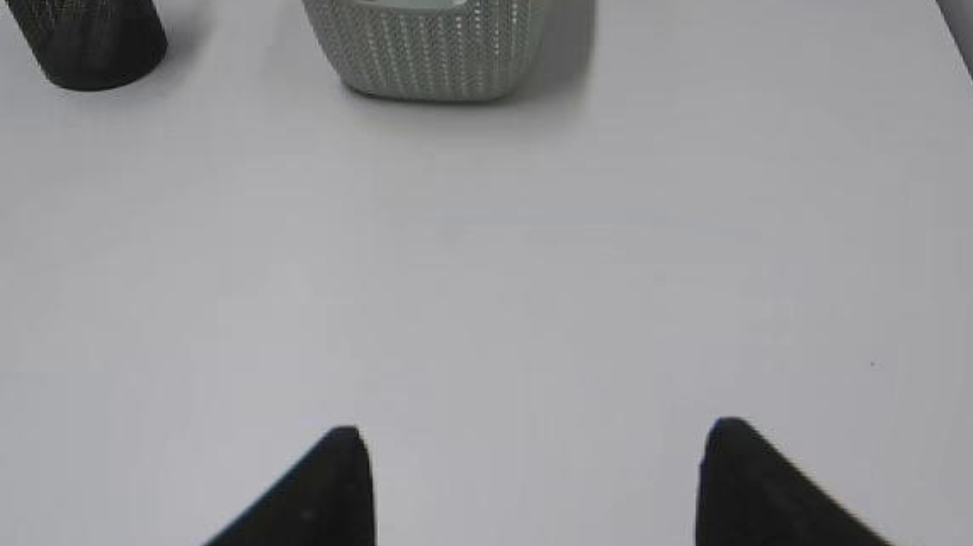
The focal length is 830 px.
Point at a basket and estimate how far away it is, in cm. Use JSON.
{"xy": [417, 17], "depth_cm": 45.8}
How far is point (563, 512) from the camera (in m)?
0.350
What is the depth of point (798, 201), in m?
0.464
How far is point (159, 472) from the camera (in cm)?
36.0
